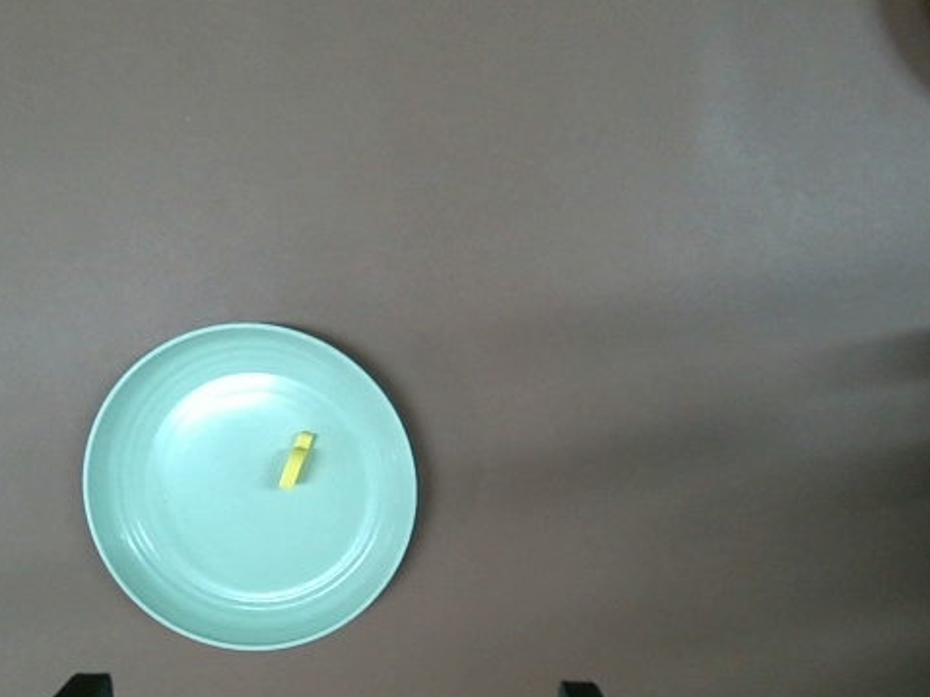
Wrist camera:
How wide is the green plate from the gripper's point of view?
The green plate: about 199 mm.
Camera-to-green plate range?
475 mm.
